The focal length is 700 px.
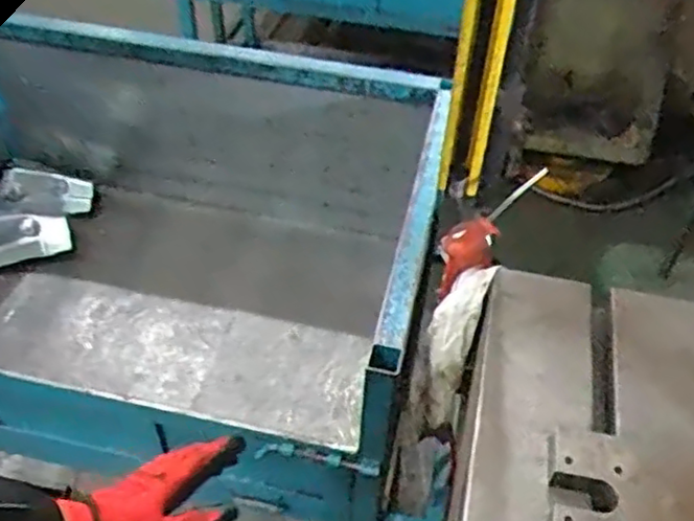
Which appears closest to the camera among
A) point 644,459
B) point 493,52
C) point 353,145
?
point 644,459

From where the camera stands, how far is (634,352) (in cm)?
76.7

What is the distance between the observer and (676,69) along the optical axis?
8.062ft

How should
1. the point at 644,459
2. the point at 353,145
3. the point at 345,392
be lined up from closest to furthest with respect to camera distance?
the point at 644,459
the point at 345,392
the point at 353,145

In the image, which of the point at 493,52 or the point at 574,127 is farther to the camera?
the point at 574,127

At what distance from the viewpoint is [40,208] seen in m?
1.453

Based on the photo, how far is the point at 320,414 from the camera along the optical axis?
3.918 ft

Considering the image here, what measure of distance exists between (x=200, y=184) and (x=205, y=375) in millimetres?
409

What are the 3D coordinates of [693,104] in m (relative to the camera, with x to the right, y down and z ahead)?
(1.240, -0.559, 2.483)

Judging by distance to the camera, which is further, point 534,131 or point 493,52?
point 534,131

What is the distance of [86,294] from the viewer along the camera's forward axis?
1340mm

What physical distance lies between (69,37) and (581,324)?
949 millimetres

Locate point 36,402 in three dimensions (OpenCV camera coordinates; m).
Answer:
(-0.451, 0.205, 1.032)

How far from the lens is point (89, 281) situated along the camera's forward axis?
1337mm

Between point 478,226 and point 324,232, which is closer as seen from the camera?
point 478,226

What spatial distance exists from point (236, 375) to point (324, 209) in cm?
40.2

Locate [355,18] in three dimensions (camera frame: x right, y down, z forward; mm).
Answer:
(30, -806, 2341)

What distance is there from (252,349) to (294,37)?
1658 mm

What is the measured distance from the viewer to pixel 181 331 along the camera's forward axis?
50.77 inches

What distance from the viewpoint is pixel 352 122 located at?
1310 millimetres

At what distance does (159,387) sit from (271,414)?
203mm

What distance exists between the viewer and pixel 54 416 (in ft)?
3.422

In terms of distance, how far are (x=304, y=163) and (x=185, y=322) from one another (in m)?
0.383
